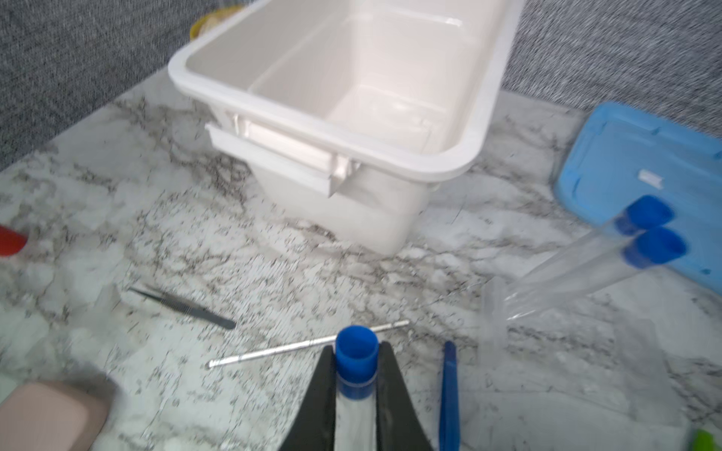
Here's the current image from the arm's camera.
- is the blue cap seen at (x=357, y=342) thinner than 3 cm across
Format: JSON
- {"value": true}
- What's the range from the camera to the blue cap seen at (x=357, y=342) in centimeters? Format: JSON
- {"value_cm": 9.0}
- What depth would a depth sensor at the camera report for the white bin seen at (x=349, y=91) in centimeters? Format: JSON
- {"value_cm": 44.1}
